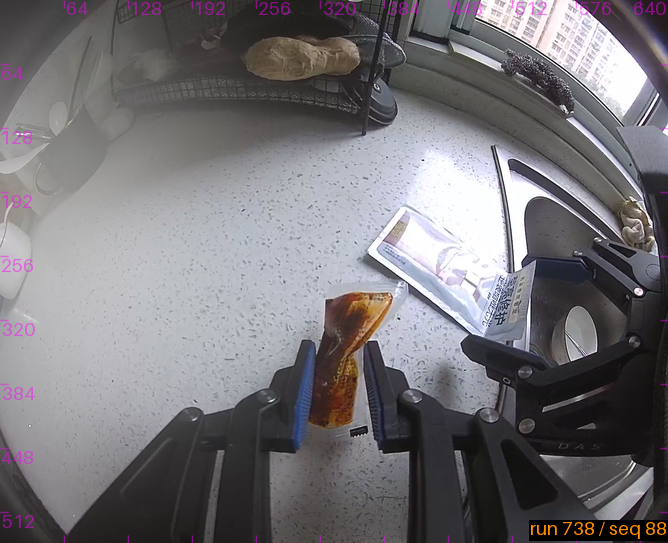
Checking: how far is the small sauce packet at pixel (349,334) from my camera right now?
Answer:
Approx. 11.4 cm.
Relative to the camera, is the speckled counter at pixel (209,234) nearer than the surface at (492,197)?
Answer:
Yes.
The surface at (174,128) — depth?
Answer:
Approx. 22.0 cm.
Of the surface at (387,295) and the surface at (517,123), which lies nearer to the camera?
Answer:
The surface at (387,295).
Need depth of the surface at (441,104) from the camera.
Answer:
Approx. 26.8 cm.
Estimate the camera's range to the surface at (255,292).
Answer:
Approx. 15.2 cm.
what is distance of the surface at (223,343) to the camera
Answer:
Approx. 13.8 cm.
